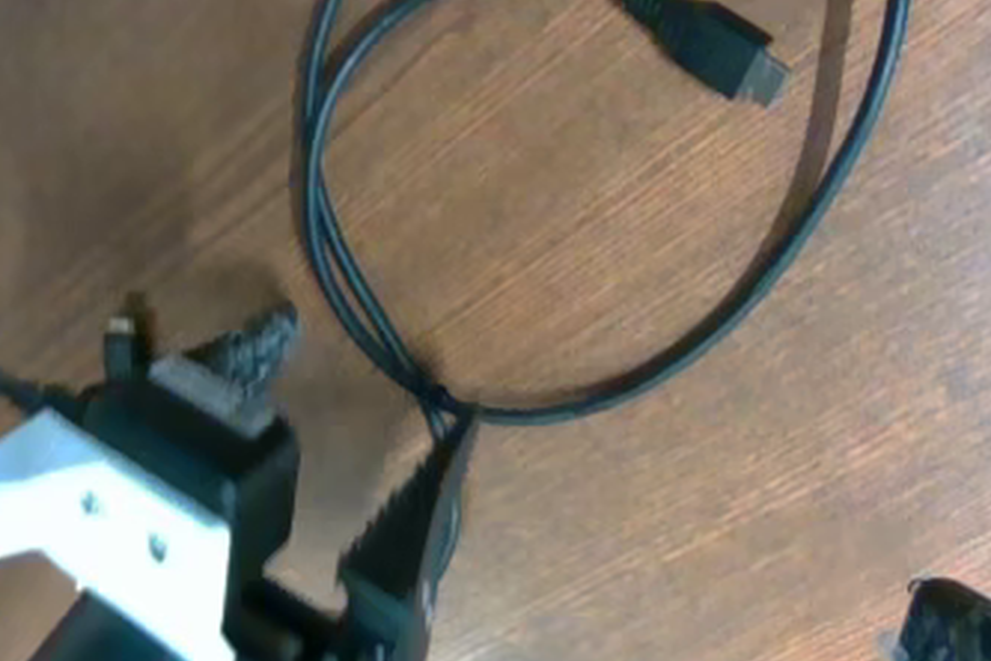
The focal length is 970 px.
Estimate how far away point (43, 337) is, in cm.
39.5
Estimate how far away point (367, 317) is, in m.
0.342
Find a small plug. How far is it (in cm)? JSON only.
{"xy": [706, 37], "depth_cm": 28.1}
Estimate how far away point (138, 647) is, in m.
0.242
